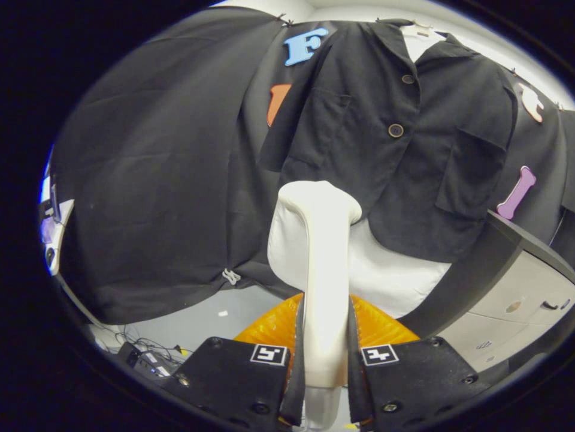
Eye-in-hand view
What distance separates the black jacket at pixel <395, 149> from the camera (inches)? 9.0
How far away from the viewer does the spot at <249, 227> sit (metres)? 1.155
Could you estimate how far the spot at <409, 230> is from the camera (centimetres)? 24.4
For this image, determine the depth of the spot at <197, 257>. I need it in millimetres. 1086
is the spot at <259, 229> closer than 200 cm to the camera yes
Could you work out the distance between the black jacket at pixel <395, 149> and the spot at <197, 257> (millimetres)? 1190
